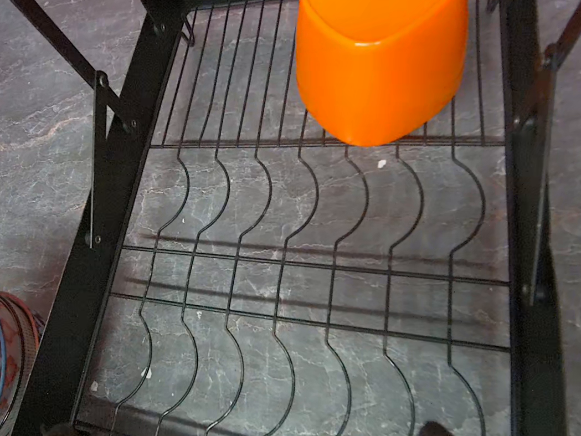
range the dish rack at (118, 181) to the orange bowl at (383, 32):
211 mm
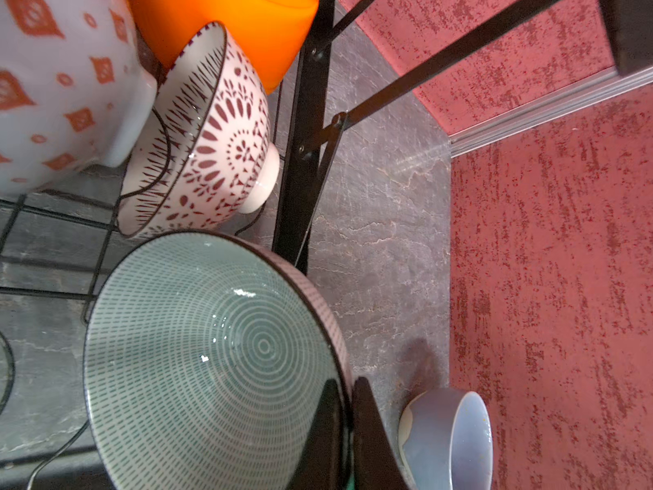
range the maroon-patterned bowl at (213, 140) to the pale green bowl at (209, 360):
101 mm
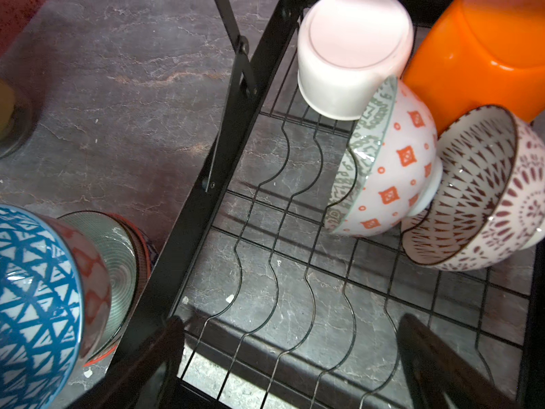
range pixel (486, 363) to pixel (490, 36):
231 mm
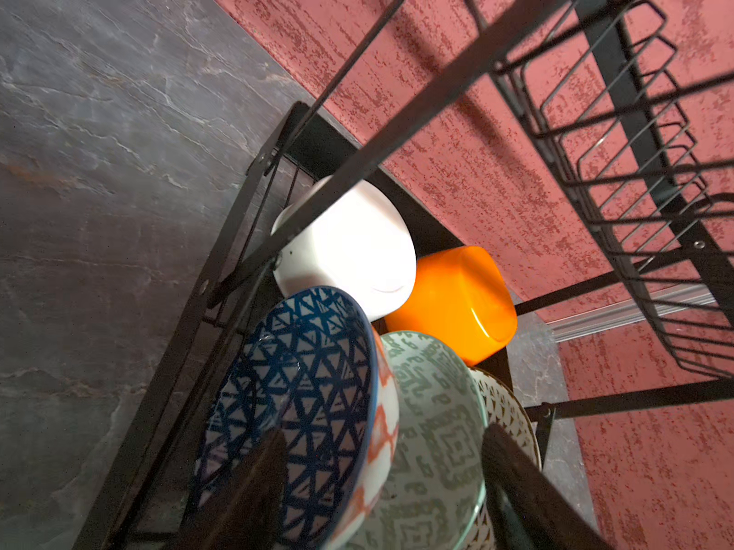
range pixel (56, 142) to the blue-patterned bowl at (297, 381):
188 mm
